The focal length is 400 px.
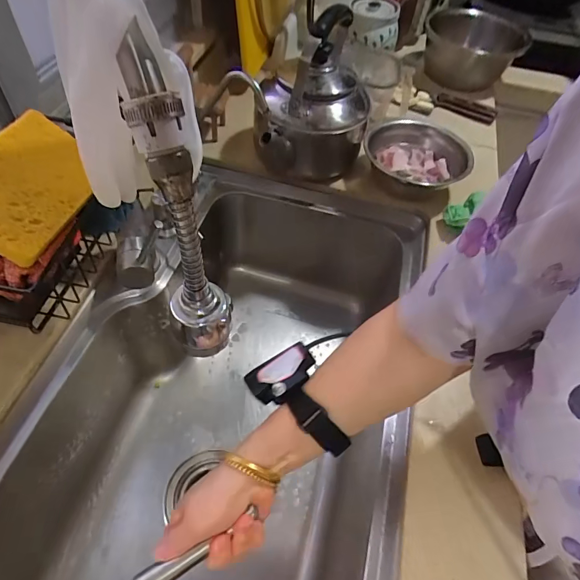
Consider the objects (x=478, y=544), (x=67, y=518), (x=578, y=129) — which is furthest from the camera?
(x=67, y=518)

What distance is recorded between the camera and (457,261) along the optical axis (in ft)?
0.97

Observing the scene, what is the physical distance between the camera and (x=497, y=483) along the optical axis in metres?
0.41

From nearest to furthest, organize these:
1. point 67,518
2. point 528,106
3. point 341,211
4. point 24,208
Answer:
1. point 24,208
2. point 67,518
3. point 341,211
4. point 528,106

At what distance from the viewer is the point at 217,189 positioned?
698 millimetres

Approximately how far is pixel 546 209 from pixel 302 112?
42.7cm

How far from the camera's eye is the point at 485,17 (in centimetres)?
89.0

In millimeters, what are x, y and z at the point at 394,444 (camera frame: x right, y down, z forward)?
(118, 176, 454)

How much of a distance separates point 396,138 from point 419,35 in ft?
1.62

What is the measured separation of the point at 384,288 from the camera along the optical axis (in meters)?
0.73

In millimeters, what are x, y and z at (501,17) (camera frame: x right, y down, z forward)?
(444, -573, 903)

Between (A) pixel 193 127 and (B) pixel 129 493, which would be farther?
(B) pixel 129 493

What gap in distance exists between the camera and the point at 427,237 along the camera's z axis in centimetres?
65.3

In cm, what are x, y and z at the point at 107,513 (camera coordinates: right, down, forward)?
(-26.6, 32.5, 55.6)

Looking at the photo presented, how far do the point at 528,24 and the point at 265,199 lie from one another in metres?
0.70

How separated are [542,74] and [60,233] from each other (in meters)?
1.09

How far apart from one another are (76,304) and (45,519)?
0.31 meters

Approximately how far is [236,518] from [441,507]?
0.20m

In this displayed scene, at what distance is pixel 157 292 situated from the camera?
551 millimetres

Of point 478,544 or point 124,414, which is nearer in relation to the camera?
point 478,544

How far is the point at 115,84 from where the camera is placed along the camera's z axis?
21.3 cm

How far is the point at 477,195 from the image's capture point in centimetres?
61.8

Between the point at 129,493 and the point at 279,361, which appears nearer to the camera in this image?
the point at 279,361
